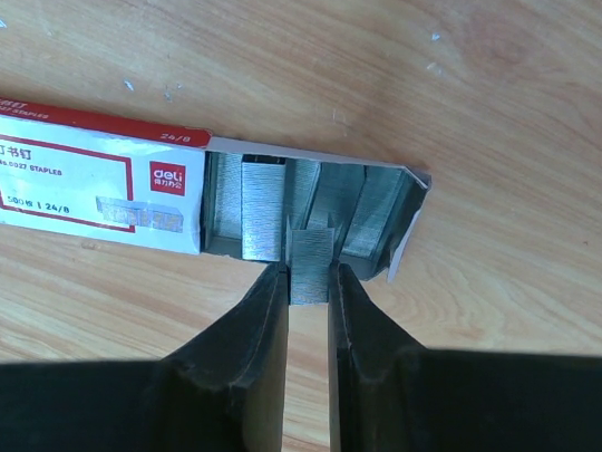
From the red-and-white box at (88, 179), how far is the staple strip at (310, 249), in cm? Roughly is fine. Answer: 7 centimetres.
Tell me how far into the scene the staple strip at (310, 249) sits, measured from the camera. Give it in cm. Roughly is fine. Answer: 14 centimetres.
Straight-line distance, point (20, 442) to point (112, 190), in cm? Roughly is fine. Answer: 12 centimetres.
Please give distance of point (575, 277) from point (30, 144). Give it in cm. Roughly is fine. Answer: 18 centimetres.
